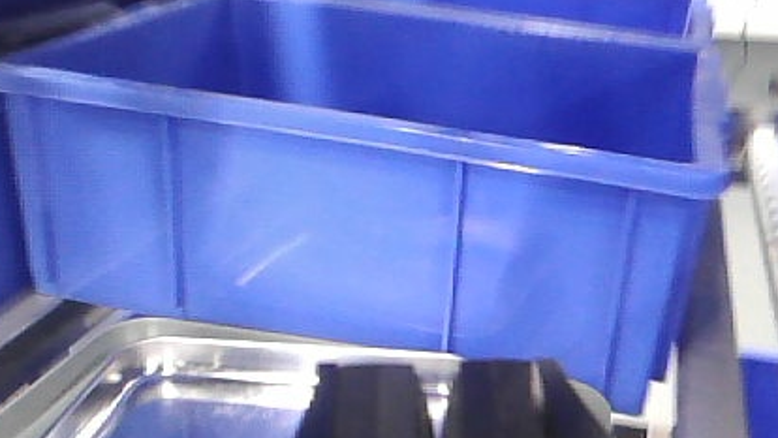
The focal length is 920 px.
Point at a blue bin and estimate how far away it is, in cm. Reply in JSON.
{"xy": [382, 173], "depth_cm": 56.8}
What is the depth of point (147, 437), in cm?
55.3
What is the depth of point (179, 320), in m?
0.66
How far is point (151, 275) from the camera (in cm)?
65.2
